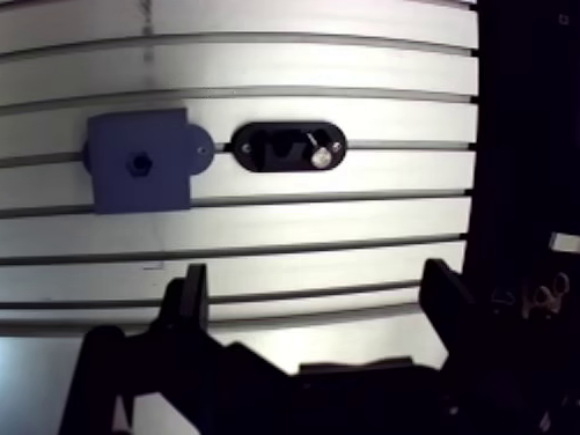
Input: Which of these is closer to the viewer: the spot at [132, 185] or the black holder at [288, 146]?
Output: the spot at [132, 185]
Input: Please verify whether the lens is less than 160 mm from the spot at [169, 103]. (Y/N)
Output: N
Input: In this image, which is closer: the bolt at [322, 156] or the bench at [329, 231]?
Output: the bolt
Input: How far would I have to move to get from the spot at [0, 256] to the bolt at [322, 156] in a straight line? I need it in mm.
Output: 323 mm
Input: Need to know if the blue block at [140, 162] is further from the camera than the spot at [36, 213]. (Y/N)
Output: N
